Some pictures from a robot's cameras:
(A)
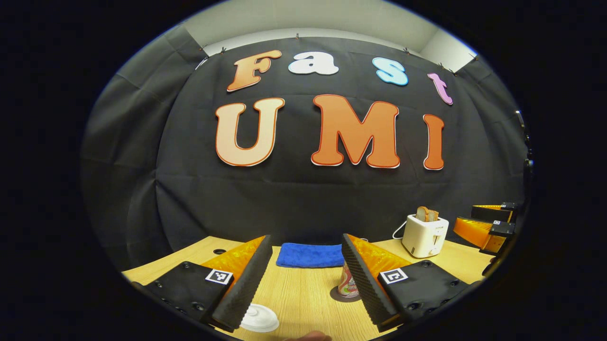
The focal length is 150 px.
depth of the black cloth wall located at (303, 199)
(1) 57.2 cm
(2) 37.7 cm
1
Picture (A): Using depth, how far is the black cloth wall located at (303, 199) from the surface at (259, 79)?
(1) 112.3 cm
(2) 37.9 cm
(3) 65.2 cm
3
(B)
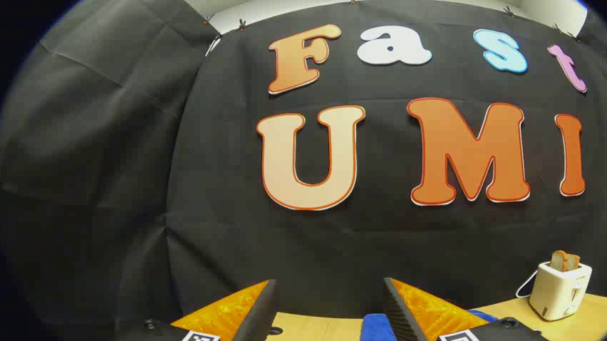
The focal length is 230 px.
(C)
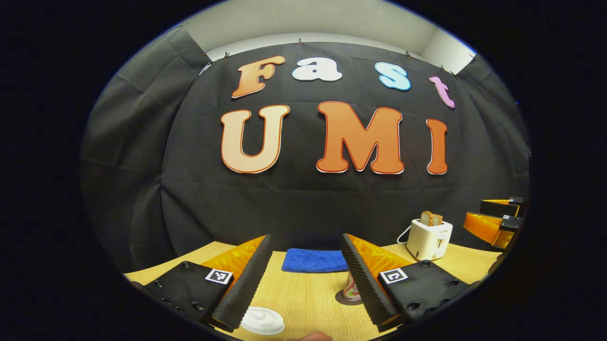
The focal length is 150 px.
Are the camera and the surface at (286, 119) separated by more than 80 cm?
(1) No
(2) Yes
1
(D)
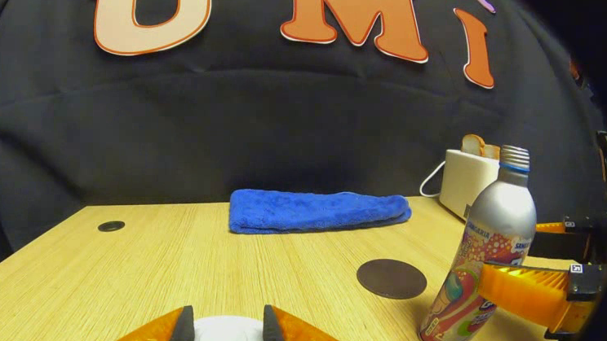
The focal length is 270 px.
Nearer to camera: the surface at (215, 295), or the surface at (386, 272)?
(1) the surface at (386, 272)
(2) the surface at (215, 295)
2
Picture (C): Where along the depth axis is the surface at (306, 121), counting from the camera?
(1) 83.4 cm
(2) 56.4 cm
2
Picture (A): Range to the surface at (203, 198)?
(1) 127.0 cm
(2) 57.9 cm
2
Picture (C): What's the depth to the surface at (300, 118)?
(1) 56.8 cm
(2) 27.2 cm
1
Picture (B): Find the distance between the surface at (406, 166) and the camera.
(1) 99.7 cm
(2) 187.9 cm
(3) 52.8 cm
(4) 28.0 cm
3
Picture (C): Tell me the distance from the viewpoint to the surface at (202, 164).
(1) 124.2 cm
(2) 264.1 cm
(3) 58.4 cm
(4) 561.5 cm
3
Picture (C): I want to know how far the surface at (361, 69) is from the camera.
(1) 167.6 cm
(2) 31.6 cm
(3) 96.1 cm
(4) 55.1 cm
4
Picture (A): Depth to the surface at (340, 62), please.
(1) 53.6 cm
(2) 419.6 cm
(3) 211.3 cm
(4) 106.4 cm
1
